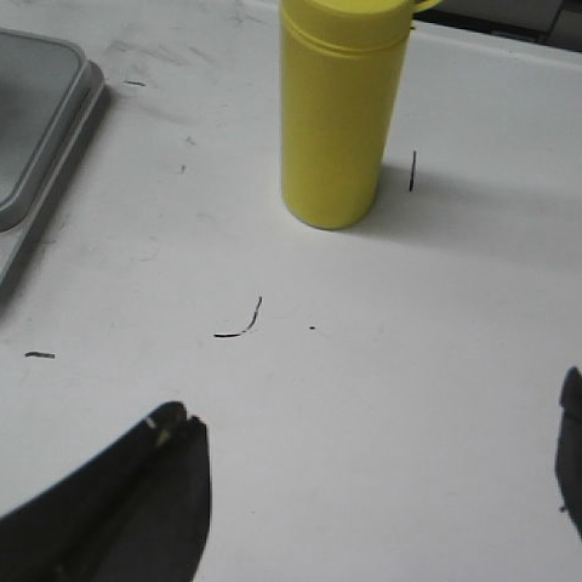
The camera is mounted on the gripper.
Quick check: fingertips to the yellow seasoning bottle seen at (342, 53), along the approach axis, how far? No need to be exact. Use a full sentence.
The gripper's remaining advance to be level with the yellow seasoning bottle seen at (342, 53) is 0.19 m.
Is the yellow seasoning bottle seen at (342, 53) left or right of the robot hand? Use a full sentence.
The yellow seasoning bottle seen at (342, 53) is positioned to the gripper's left.
